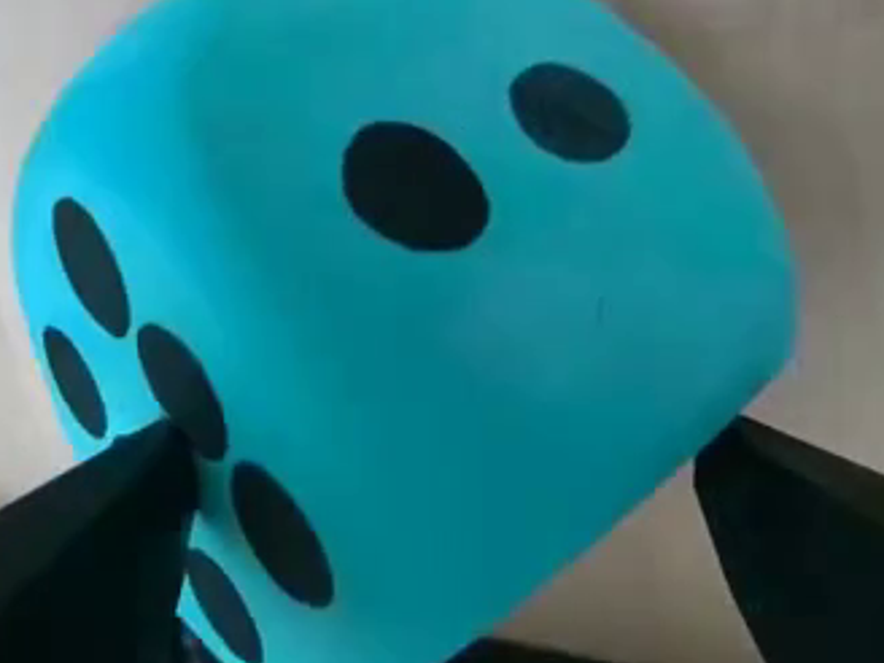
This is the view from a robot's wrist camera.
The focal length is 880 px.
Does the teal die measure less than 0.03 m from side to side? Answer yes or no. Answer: No.
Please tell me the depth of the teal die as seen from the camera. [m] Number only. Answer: 0.080
